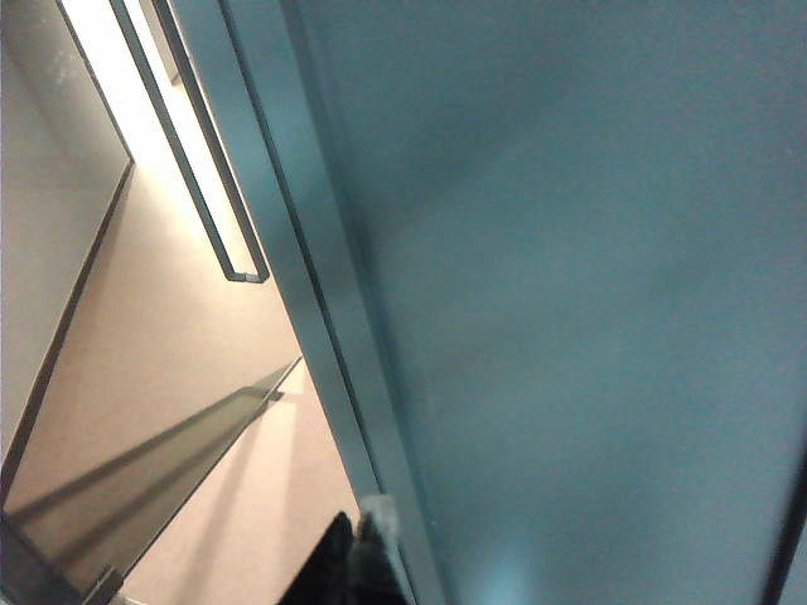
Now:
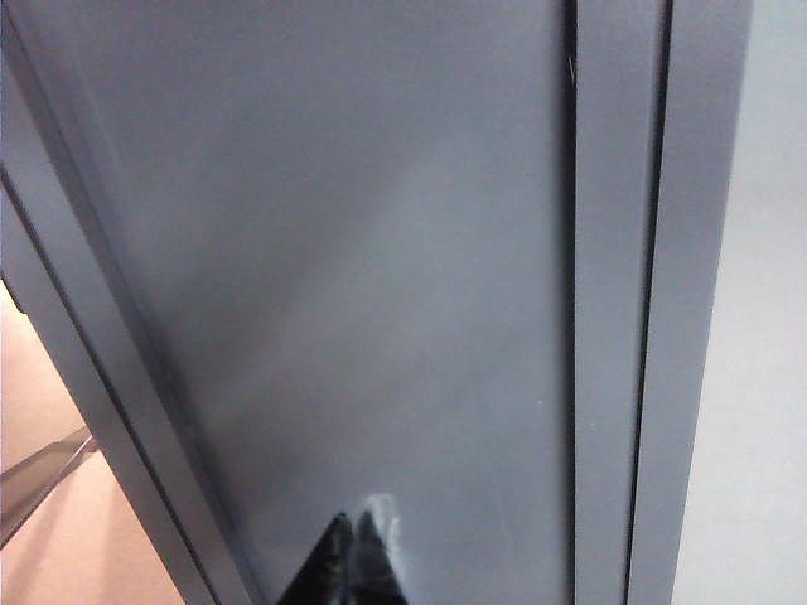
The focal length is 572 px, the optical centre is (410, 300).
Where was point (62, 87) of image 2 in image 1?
[407, 374]
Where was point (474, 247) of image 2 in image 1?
[703, 511]
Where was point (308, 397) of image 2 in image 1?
[537, 560]
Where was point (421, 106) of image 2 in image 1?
[680, 428]
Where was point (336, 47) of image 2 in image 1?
[618, 387]
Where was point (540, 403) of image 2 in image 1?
out of view
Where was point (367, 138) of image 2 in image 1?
[629, 437]
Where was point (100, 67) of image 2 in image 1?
[436, 369]
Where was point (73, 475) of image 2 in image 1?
[260, 420]
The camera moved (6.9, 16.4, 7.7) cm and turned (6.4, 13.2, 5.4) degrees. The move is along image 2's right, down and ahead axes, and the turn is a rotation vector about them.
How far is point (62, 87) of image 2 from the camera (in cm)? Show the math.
Match in image 1: (407, 374)
Lens distortion: small
Corrected for the turn = (407, 374) rotated by (-6.4, -13.2, -5.4) degrees = (282, 450)
Shift in y = 450 - 87 = 363 px
Pixels from centre = 450 - 300 = 150 px
Depth = (focal length · move down - pixels from centre · move ahead) / shift = (572 · 16.4 - 150 · 7.7) / 363 = (9380.8 - 1155) / 363 = 8225.8 / 363 = 22.7 cm
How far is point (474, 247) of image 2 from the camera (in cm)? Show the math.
Match in image 1: (703, 511)
Lens distortion: small
Corrected for the turn = (703, 511) rotated by (-6.4, -13.2, -5.4) degrees = (581, 542)
Shift in y = 542 - 247 = 295 px
Pixels from centre = 542 - 300 = 242 px
Depth = (focal length · move down - pixels from centre · move ahead) / shift = (572 · 16.4 - 242 · 7.7) / 295 = (9380.8 - 1863.4) / 295 = 7517.4 / 295 = 25.5 cm
